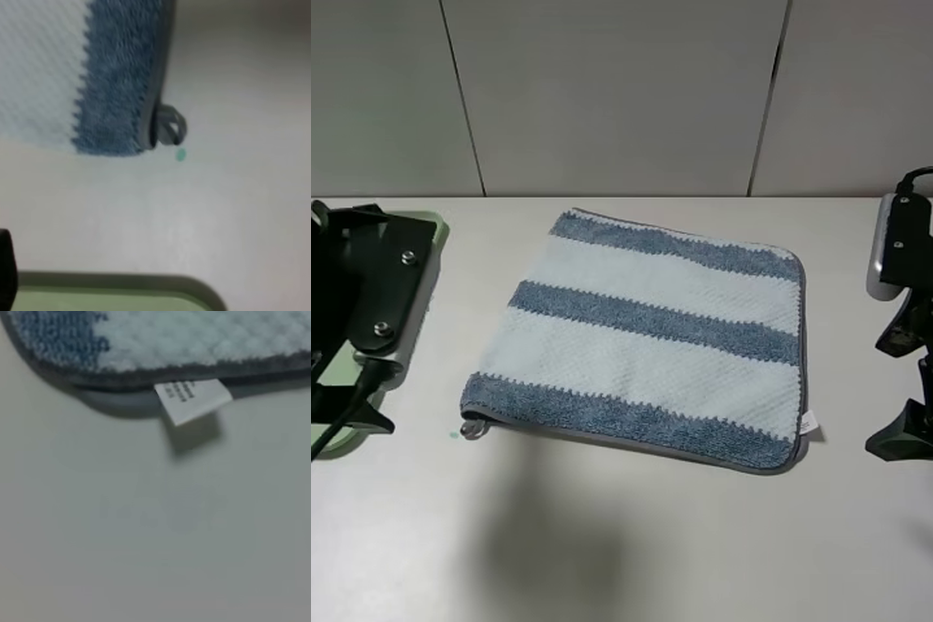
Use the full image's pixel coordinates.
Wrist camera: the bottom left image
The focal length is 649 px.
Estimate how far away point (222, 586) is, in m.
0.23
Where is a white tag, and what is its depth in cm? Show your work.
Pixel: (192, 400)
Opposite edges: (163, 407), (220, 382)
Apparent size = √((220 - 163)² + (407 - 382)²) = 62 px
Actual size ≈ 2.0 cm
Distance = focal length · actual size / apparent size = 649 · 2.0 / 62 = 20.9 cm
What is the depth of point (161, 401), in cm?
20.7
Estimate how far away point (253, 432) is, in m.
0.22
